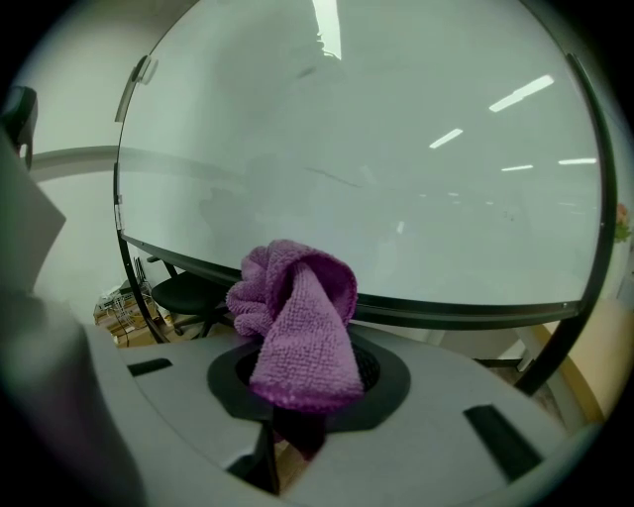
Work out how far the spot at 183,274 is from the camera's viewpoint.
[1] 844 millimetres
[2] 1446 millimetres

[1]

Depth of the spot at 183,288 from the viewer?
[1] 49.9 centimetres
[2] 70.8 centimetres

[2]

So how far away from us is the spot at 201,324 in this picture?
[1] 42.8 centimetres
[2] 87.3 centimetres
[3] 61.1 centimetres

[2]

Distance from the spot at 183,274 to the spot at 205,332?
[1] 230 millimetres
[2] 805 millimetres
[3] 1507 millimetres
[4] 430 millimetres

[4]

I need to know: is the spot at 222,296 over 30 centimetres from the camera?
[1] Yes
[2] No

[1]

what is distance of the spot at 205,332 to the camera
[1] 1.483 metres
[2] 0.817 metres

[2]

